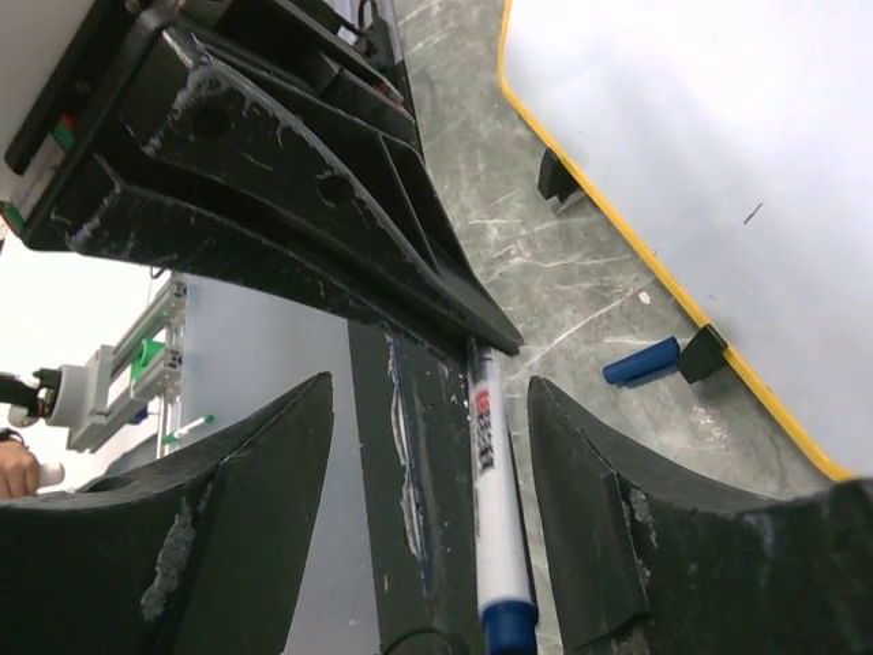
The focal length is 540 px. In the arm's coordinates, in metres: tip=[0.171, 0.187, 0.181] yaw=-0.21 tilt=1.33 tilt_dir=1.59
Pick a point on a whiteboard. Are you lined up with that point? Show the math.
Whiteboard: at (711, 122)
Going straight down, the gripper lands at: (676, 452)
Offset right in the picture ~ 0.061 m
Offset up in the picture ~ 0.121 m
Picture right, in the arm's axes = (cos(yaw), sin(yaw)) = (cos(-0.21), sin(-0.21)) = (0.978, -0.208)
Picture up, in the arm's axes = (-sin(yaw), cos(yaw)) = (0.208, 0.978)
Move = offset right * picture right + offset up * picture up = 0.061 * (0.978, -0.208) + 0.121 * (0.208, 0.978) = (0.085, 0.106) m
Target = tip + move = (0.171, 0.187) + (0.085, 0.106) = (0.256, 0.293) m
Length of the move = sqrt(0.085**2 + 0.106**2) = 0.136 m
Lined up (within 0.02 m)? 0.136 >= 0.02, so no
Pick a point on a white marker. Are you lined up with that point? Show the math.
White marker: at (508, 606)
Going straight down, the gripper lands at: (676, 452)
Offset right in the picture ~ 0.039 m (as if seen from straight overhead; perspective puts the point's pixel left of the landing spot)
Offset up in the picture ~ -0.049 m
Picture right, in the arm's axes = (cos(yaw), sin(yaw)) = (cos(-0.21), sin(-0.21)) = (0.978, -0.208)
Picture up, in the arm's axes = (-sin(yaw), cos(yaw)) = (0.208, 0.978)
Move = offset right * picture right + offset up * picture up = 0.039 * (0.978, -0.208) + (-0.049) * (0.208, 0.978) = (0.028, -0.056) m
Target = tip + move = (0.171, 0.187) + (0.028, -0.056) = (0.199, 0.131) m
Length of the move = sqrt(0.028**2 + (-0.056)**2) = 0.063 m
Lined up (within 0.02 m)? 0.063 >= 0.02, so no
